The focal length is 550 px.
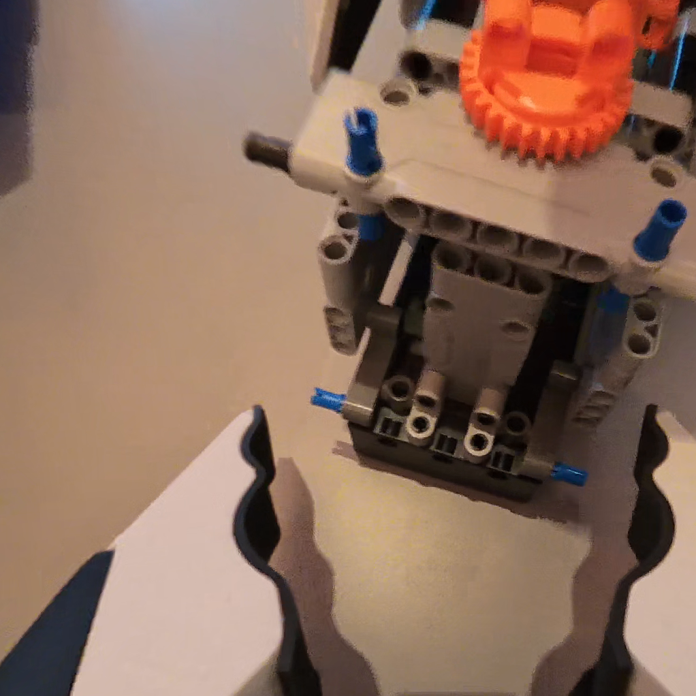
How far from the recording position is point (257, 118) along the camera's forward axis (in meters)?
0.243

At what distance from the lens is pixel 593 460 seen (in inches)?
6.46

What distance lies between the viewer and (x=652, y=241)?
0.082m

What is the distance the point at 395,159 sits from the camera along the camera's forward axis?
9.8 cm

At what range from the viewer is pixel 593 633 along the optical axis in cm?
13.9

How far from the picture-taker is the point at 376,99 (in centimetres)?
10.5

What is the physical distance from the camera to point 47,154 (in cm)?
24.1

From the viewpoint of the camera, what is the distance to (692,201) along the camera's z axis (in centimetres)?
8.9
